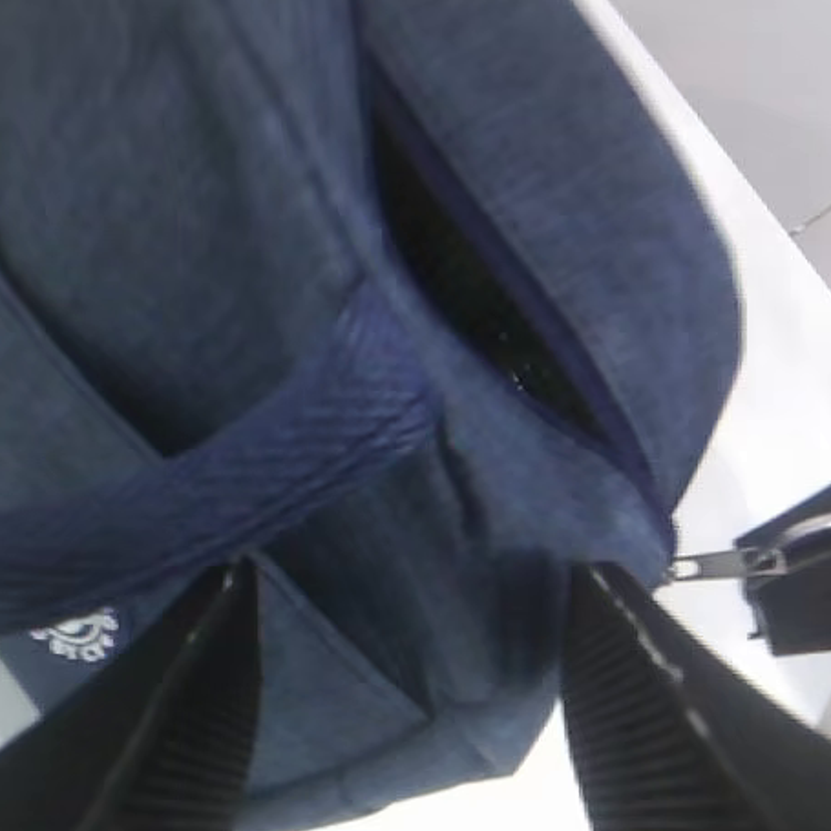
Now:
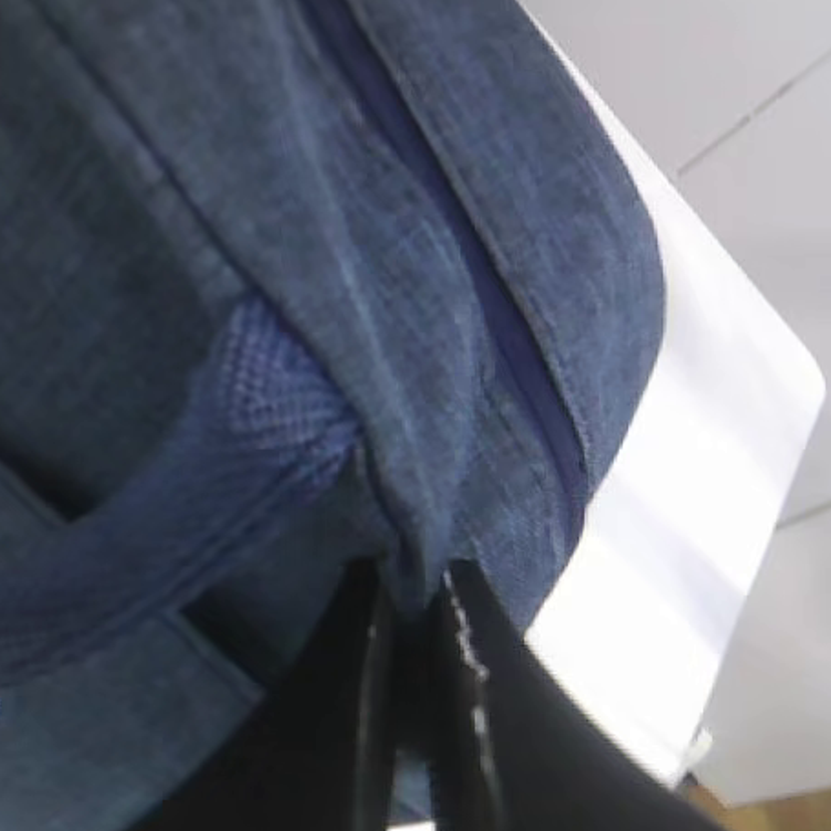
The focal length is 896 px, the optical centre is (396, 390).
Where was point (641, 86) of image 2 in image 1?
[767, 140]
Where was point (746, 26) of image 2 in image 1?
out of view
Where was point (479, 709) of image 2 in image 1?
on the gripper
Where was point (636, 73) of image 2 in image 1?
[762, 127]
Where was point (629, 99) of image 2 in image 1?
[752, 152]
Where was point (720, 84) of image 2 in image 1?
out of view
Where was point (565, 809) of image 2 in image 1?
on the gripper
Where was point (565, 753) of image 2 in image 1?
on the gripper
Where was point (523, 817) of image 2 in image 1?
on the gripper
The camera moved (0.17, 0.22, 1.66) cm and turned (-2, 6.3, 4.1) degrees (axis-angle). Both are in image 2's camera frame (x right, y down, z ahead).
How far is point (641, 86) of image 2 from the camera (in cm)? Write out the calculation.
Same point in image 1: (767, 140)
Lens distortion: small
Corrected for the turn = (767, 140) rotated by (2, -6.3, -4.1) degrees = (640, 94)
Disparity in y = 94 - 86 = 8 px, too small to triangulate
Estimated depth: about 83.9 cm
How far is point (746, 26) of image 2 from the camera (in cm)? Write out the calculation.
Same point in image 1: out of view, so can't triangulate
Estimated depth: about 78.2 cm
